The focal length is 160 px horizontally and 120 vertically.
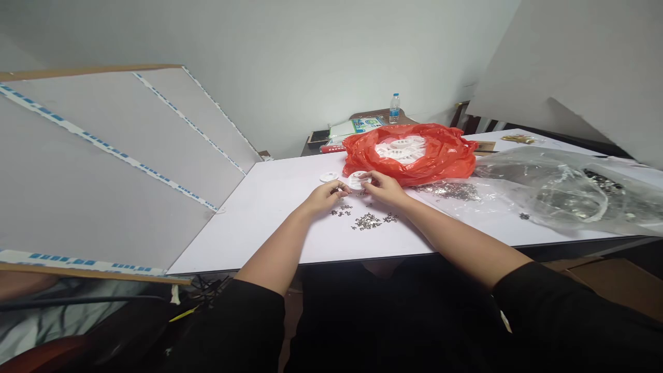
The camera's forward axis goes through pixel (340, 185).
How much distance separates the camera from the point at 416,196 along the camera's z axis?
444 millimetres

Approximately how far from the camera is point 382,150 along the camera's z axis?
1.876 feet

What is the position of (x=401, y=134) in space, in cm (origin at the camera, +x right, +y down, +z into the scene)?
(22.3, -25.1, 59.9)

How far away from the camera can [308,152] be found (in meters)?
1.094

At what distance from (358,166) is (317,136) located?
2.924ft

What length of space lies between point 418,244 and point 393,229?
59 mm

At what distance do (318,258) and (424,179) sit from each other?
0.364m

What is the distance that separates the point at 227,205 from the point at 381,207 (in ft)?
1.644

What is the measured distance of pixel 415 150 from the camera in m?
0.514

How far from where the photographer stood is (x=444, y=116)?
1.279m

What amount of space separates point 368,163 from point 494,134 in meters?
0.660

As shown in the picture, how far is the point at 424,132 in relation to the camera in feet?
2.076

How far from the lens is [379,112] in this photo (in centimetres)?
135.2

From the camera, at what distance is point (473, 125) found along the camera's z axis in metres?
1.353

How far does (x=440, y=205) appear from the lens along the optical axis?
16.04 inches

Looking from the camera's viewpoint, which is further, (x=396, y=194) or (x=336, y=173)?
(x=336, y=173)

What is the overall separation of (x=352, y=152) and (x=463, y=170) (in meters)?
0.317

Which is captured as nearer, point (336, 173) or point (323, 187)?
point (323, 187)

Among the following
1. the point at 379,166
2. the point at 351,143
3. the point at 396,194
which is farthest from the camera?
the point at 351,143

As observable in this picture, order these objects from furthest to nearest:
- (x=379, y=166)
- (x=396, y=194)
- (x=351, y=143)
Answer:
(x=351, y=143)
(x=379, y=166)
(x=396, y=194)

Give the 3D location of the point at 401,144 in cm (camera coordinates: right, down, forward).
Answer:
(20.3, -18.5, 54.9)

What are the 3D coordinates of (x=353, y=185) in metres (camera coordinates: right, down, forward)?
(0.035, -0.002, 0.438)

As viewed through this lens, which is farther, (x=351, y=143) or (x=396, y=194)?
(x=351, y=143)
